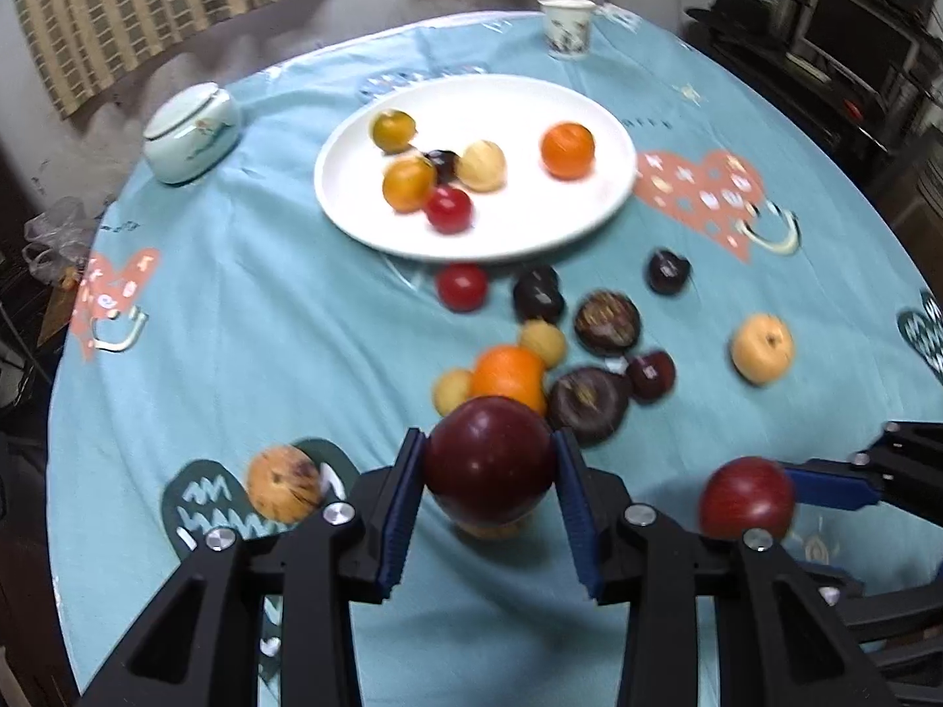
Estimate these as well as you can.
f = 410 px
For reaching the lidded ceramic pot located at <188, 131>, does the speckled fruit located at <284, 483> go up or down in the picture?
up

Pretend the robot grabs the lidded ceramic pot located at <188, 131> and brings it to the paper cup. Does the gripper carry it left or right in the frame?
right

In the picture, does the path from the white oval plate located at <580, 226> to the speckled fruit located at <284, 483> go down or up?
down

